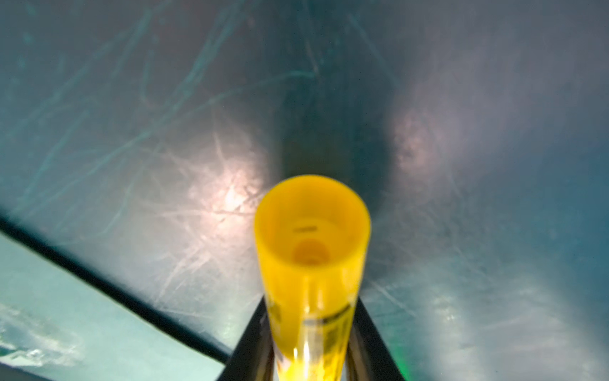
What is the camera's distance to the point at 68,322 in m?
0.117

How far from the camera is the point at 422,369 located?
15.6cm

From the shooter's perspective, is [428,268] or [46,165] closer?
[46,165]

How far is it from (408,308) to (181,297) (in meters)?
0.102

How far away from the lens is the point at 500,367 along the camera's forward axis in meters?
0.153

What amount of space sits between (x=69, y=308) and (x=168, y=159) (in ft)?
0.316

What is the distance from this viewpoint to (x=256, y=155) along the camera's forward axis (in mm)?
66

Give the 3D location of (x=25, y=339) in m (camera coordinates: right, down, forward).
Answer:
(-0.141, 0.070, 0.126)

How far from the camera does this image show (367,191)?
2.88 inches

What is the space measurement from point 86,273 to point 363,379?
0.108 metres

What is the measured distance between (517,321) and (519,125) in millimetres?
106

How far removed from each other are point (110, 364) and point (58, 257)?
0.300 ft

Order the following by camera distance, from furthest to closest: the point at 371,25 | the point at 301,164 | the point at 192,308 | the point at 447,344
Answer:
the point at 447,344, the point at 192,308, the point at 301,164, the point at 371,25

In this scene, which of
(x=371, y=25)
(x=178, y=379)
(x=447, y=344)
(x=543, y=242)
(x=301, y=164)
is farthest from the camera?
(x=178, y=379)

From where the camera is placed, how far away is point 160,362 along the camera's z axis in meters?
0.143

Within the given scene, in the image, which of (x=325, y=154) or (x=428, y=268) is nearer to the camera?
(x=325, y=154)

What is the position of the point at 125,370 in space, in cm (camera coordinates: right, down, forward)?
(-10.7, 10.0, 15.1)

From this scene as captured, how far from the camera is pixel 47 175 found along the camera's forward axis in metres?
0.067

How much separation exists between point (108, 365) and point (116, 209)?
0.415 ft

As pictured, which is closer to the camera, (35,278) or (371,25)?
(371,25)

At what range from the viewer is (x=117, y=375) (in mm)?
156

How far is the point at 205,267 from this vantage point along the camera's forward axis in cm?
9.5

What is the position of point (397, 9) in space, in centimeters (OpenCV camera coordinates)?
(1.9, -3.4, 4.5)
